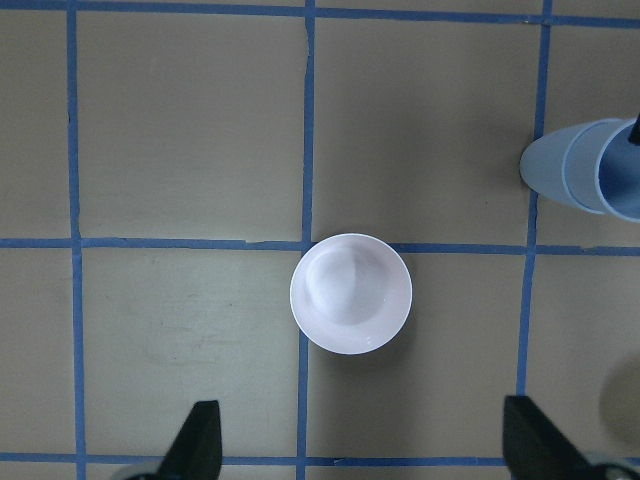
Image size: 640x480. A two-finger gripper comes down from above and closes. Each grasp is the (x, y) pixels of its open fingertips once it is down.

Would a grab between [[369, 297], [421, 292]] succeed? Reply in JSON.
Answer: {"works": true}

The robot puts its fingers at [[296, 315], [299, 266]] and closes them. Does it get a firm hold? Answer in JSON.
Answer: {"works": false, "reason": "too_narrow"}

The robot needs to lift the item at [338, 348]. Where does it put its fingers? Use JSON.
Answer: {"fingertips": [[366, 310], [403, 327]]}

